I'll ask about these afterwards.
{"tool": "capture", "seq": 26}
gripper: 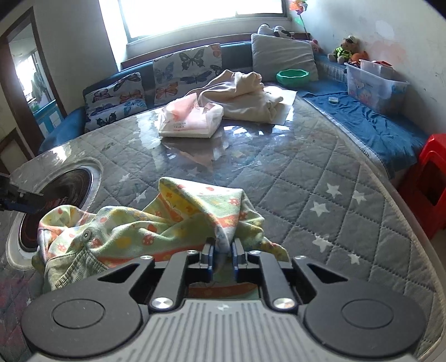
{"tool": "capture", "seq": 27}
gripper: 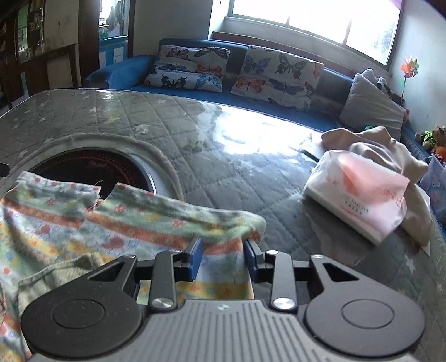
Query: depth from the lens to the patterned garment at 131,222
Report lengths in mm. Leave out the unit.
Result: 180
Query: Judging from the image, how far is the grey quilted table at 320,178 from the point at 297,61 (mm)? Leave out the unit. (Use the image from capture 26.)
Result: 1738
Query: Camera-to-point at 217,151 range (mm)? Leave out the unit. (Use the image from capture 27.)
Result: 279
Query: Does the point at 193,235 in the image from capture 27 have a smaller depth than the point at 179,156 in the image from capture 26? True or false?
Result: True
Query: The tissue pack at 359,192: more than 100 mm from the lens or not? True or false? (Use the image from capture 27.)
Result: True
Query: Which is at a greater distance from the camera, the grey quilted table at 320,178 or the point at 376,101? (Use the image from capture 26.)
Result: point at 376,101
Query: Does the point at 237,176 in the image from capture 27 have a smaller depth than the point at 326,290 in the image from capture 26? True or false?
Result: False
